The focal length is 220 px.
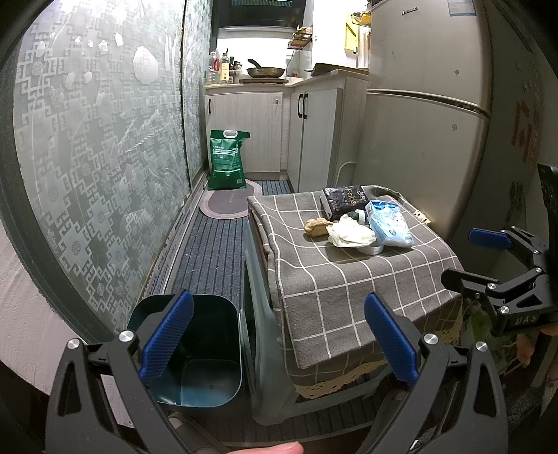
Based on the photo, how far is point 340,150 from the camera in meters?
0.64

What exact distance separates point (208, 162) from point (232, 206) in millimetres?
561

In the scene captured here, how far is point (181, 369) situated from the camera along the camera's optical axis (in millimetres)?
472

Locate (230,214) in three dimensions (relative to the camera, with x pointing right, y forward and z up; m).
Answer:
(-0.262, 1.189, 0.098)

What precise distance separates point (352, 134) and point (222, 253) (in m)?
0.70

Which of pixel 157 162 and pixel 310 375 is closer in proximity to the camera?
pixel 310 375

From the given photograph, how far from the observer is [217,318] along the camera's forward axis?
42.5 centimetres

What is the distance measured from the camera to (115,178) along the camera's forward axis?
41.9 centimetres

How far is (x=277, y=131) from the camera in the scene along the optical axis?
1397mm

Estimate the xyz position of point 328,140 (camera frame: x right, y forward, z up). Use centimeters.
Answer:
(17.6, 66.5, 30.8)

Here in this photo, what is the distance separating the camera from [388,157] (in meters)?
0.44

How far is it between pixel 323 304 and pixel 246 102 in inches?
56.62

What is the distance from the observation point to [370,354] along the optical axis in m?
0.20

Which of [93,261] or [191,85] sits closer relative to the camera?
[93,261]

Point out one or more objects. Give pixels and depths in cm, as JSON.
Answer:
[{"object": "crumpled white bag", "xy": [351, 232], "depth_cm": 25.1}, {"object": "fridge", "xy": [436, 122], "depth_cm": 26.4}, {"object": "black pack", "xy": [344, 202], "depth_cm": 31.8}, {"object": "oval mat", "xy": [230, 202], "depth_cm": 129.9}, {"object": "blue-white plastic pack", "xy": [389, 223], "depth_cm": 25.9}, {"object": "dark teal bin", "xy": [195, 352], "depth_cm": 49.2}]

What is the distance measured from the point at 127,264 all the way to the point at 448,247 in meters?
0.71

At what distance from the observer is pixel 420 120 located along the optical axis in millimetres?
304

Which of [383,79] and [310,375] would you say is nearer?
[310,375]
